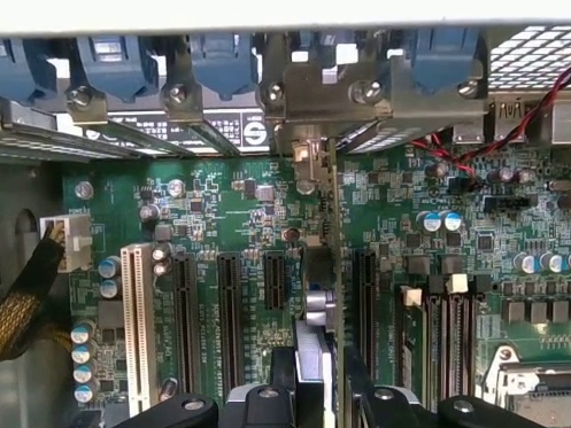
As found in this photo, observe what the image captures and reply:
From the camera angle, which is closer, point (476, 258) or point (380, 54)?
point (380, 54)

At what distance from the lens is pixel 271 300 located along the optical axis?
203mm

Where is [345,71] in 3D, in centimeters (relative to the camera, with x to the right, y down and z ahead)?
(1.2, -3.0, 9.5)

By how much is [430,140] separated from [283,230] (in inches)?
2.96

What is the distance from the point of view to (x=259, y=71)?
92 millimetres

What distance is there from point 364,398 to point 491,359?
0.135 metres

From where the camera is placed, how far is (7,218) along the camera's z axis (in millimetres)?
175

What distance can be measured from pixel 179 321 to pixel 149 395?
0.114ft

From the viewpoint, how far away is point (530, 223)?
8.25 inches

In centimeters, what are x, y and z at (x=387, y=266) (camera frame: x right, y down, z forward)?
(4.7, 2.5, 20.9)

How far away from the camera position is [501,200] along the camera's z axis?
20.4 centimetres

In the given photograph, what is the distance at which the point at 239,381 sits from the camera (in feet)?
0.686

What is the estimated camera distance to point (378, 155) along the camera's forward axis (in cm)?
20.6

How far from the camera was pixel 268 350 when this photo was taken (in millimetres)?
210

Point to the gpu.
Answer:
(314, 300)

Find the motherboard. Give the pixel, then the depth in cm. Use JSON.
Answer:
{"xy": [215, 207], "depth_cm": 20.6}

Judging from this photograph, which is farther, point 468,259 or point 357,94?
point 468,259
